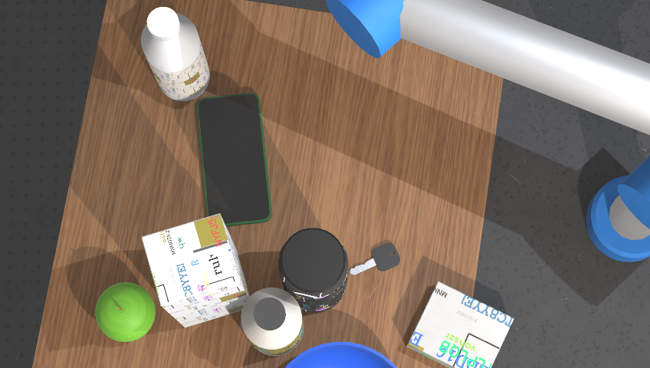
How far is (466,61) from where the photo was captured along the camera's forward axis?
105.1 centimetres

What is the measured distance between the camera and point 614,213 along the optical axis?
53.15 inches

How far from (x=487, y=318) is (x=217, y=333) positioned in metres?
0.278

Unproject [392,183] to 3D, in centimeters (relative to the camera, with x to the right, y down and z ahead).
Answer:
(7.2, 0.0, 141.9)

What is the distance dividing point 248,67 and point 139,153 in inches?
5.88

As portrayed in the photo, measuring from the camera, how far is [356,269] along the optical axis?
139.7cm

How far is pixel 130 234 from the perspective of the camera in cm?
140.9

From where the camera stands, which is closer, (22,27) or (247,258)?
(247,258)

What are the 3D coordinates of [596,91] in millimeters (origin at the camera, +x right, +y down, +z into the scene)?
(205, -70, 1012)

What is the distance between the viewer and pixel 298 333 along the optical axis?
130.5cm

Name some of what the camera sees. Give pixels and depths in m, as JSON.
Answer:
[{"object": "phone", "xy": [234, 159], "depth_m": 1.417}, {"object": "bottle", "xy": [272, 321], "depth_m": 1.254}]

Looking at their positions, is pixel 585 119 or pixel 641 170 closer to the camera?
pixel 641 170

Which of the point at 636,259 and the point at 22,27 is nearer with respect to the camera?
the point at 636,259

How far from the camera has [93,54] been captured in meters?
2.198

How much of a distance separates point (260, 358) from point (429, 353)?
0.174 m

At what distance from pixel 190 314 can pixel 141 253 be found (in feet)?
0.422

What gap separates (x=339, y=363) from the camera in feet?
4.486

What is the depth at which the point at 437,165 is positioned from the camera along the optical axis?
1.422 meters
